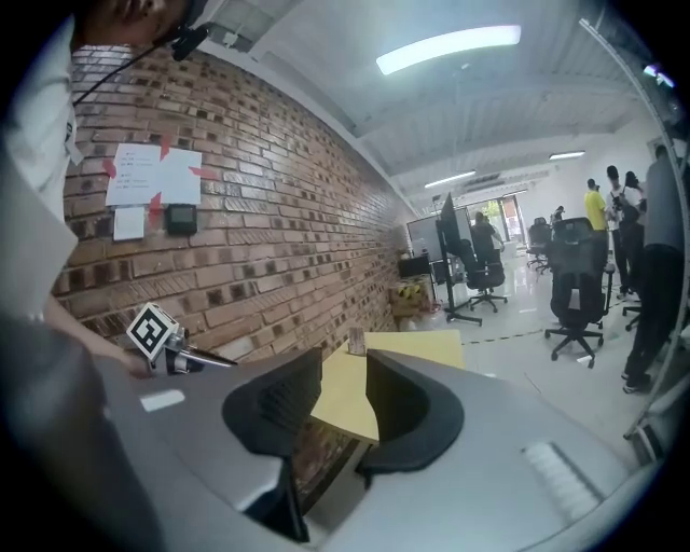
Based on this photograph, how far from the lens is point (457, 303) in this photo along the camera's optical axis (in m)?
2.48

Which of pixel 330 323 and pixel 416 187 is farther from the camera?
pixel 416 187

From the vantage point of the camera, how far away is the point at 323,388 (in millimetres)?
547

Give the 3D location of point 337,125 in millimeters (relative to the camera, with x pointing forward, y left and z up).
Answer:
(1410, 68, 1542)

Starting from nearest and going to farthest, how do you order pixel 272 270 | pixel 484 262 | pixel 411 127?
pixel 272 270 < pixel 411 127 < pixel 484 262

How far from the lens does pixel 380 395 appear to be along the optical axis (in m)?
0.09

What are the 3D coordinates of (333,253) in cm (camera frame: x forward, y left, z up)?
(98.2, 6.5, 9.7)

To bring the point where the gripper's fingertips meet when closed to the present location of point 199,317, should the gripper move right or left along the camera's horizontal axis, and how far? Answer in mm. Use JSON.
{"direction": "left", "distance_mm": 411}

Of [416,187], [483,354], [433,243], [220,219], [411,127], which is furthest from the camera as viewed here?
[416,187]

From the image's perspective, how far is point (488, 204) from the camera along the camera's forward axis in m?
3.67

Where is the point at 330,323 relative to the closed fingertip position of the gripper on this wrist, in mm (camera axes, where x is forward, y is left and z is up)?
(743, 68, -238)

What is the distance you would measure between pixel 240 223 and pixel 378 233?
1441 millimetres

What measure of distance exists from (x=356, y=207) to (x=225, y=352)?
1335 mm

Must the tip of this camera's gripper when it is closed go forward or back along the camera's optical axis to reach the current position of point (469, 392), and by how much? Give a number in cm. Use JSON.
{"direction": "back", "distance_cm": 5.9}

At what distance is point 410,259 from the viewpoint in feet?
6.91

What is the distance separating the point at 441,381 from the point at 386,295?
5.316 feet

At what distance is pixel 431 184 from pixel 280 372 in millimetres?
4286

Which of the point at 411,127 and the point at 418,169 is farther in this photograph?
the point at 418,169

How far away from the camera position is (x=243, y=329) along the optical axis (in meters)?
0.48

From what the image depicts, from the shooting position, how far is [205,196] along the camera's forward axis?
1.379ft

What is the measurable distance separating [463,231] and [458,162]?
1727 mm

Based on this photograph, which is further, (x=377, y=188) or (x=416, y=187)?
(x=416, y=187)

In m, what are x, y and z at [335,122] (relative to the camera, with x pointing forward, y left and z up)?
(1.381, 0.091, 1.563)

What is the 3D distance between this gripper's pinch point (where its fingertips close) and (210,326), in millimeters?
499

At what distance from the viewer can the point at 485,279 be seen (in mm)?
2022

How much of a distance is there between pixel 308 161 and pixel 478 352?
2261mm

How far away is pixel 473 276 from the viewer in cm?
209.9
